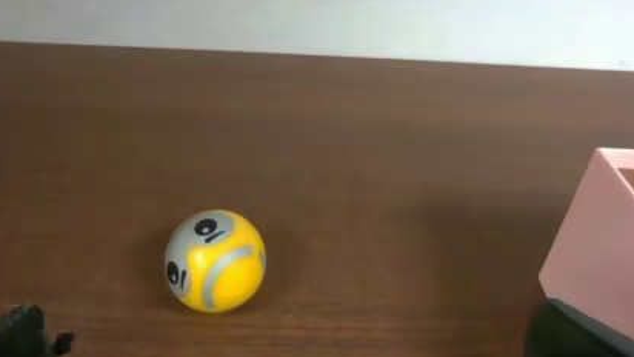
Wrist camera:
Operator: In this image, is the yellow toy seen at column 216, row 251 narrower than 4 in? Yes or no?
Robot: Yes
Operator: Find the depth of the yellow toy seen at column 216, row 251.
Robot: 0.274 m
